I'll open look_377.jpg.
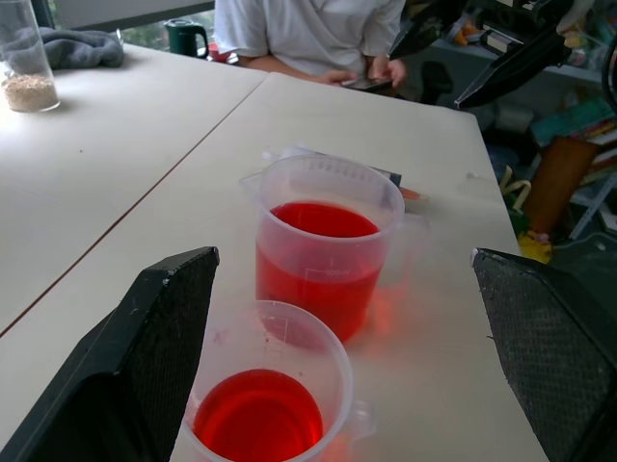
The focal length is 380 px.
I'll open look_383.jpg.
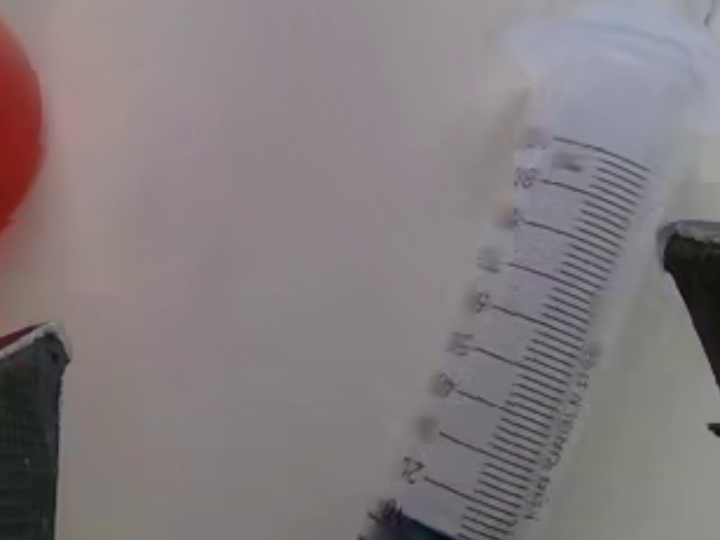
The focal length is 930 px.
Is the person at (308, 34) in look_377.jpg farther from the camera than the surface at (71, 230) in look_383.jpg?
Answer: yes
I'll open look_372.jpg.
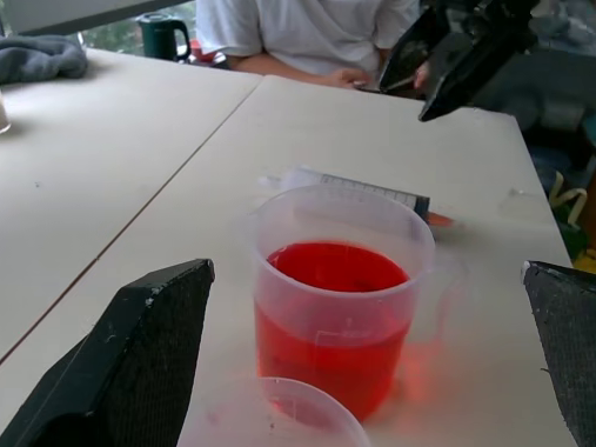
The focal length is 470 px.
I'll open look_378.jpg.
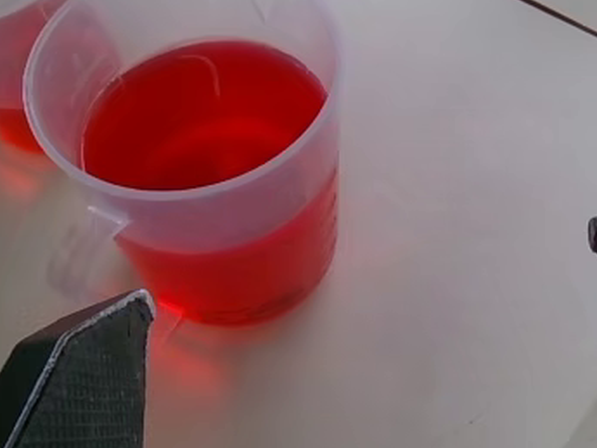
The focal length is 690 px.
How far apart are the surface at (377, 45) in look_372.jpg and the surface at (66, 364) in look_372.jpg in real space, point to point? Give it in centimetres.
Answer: 102.4 cm
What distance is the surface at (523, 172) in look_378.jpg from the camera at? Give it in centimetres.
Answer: 28.4 cm
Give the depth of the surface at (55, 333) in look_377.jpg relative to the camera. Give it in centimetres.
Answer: 25.0 cm
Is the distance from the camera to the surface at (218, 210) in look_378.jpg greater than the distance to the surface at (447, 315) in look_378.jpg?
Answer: no
